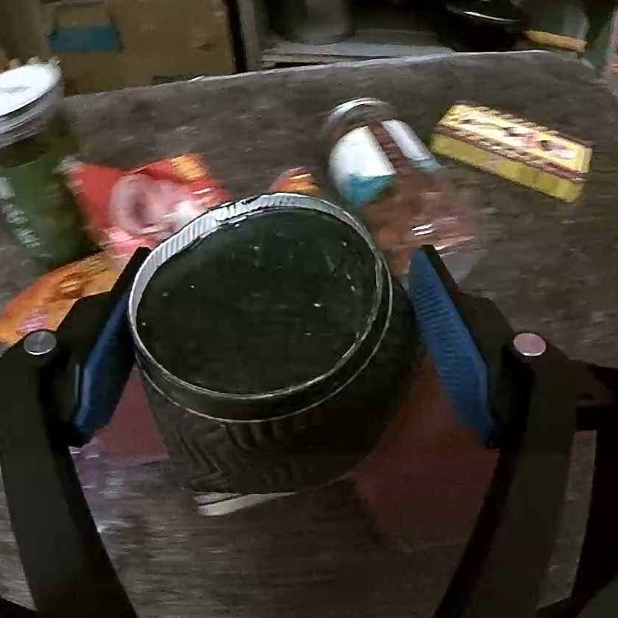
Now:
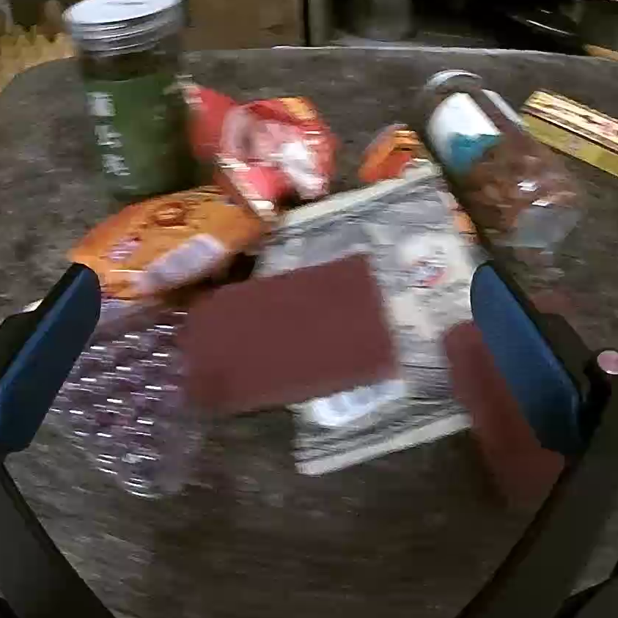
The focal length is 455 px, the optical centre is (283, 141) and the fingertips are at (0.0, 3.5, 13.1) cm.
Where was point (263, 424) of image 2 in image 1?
[165, 472]
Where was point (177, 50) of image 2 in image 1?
[65, 128]
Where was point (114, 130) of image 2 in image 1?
[18, 208]
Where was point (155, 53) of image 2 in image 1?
[39, 139]
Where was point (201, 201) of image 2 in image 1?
[99, 271]
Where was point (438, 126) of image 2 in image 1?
[337, 164]
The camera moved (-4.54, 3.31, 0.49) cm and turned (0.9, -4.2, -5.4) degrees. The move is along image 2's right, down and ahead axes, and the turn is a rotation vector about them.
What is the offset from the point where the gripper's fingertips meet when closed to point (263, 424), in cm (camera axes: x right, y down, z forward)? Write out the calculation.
Same point in image 1: (165, 472)
Lens distortion: too large to triangulate
Depth ~ 15.7 cm
Right of the camera ~ -0.8 cm
Down from the camera ~ 11.4 cm
Offset = (right, down, depth) - fingertips = (-0.8, 11.4, 15.7) - (0.0, 3.5, 13.1) = (-0.8, 7.9, 2.6) cm
Between the fingers? no
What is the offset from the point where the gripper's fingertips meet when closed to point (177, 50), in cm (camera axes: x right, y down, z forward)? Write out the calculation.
Same point in image 1: (65, 128)
Lens distortion: too large to triangulate
Depth ~ 22.6 cm
Right of the camera ~ -5.4 cm
Down from the camera ~ -4.6 cm
Offset = (right, down, depth) - fingertips = (-5.4, -4.6, 22.6) - (0.0, 3.5, 13.1) = (-5.4, -8.1, 9.5) cm
Between the fingers? no
